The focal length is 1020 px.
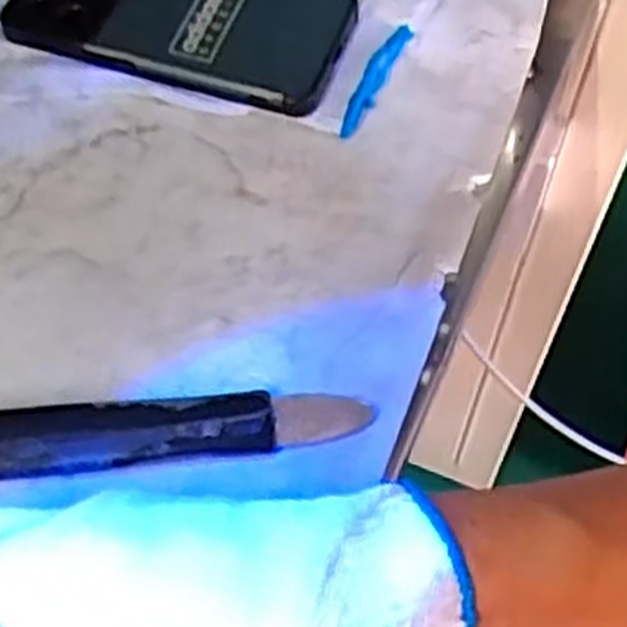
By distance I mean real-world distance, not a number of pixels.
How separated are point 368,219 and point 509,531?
0.18 meters

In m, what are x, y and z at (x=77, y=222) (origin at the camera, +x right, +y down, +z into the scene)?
(-0.106, -0.041, 0.452)

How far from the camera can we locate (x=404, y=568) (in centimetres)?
29.8

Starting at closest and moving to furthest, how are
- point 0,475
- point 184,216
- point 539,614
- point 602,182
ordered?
1. point 539,614
2. point 0,475
3. point 184,216
4. point 602,182

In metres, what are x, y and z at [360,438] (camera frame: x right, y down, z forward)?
(0.018, 0.048, 0.397)

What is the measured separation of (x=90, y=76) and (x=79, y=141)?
0.04 m

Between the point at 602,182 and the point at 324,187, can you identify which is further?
the point at 602,182

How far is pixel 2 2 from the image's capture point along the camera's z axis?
1.691 feet

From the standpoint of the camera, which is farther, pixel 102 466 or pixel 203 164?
pixel 203 164

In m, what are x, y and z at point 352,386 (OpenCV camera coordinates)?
(0.016, 0.029, 0.410)

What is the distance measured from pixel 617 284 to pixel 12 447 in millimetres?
1069

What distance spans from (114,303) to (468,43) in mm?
223

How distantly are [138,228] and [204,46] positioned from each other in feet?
0.33

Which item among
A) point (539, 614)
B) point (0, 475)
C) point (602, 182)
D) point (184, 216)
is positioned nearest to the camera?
point (539, 614)

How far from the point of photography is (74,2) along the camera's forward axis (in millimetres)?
501

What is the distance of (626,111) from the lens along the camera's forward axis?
0.62m

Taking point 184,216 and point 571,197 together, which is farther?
point 571,197

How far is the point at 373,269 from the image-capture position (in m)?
0.44

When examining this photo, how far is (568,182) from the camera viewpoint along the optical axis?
0.67m

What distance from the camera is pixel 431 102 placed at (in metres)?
0.50

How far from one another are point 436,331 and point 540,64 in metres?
0.18

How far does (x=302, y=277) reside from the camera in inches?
17.38

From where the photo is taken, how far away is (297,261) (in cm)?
44.6
